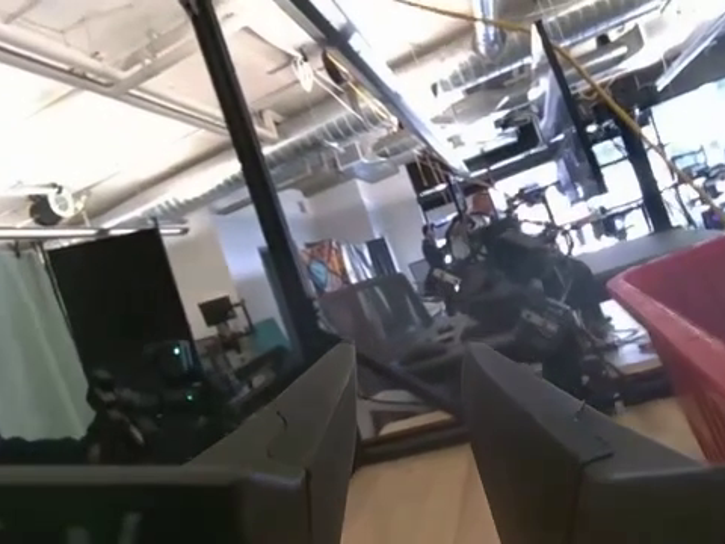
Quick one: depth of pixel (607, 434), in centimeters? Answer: 7 centimeters
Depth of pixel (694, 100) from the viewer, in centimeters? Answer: 422 centimeters
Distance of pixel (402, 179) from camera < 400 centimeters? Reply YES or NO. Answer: NO
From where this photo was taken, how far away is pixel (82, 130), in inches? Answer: 167 inches
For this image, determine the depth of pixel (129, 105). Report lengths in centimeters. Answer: 396 centimeters
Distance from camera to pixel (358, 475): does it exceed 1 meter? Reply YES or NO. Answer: NO
